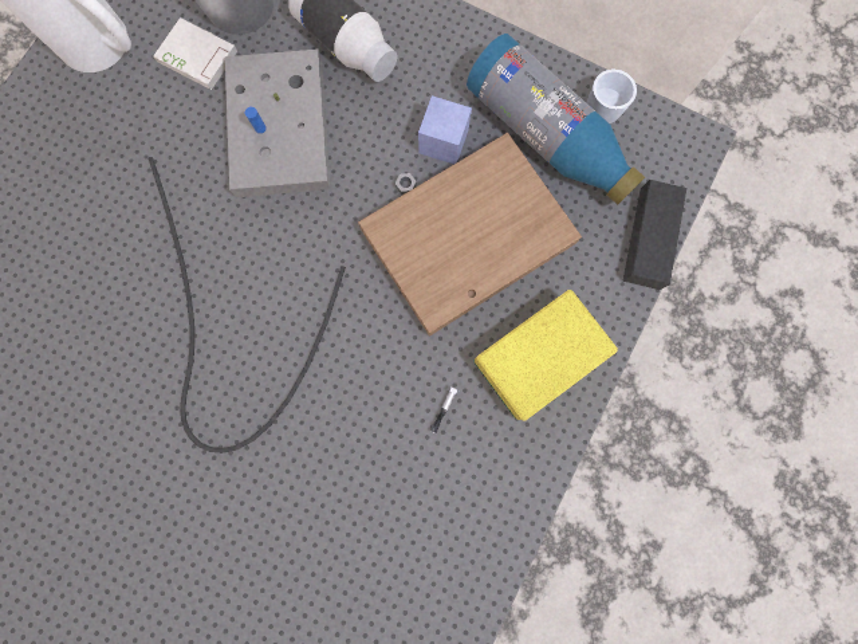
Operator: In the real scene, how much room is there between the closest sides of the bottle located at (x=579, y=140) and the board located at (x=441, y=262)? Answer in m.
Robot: 0.005
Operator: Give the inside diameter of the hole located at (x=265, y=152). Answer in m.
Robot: 0.010
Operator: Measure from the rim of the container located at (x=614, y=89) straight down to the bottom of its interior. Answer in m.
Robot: 0.021
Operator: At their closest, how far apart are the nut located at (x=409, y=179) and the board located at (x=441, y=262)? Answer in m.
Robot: 0.004
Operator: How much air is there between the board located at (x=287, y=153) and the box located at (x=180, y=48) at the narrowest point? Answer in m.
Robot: 0.005
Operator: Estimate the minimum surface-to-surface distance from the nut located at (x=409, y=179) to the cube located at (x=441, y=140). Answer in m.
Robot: 0.024
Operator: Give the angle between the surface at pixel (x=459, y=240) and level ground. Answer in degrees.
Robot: 0
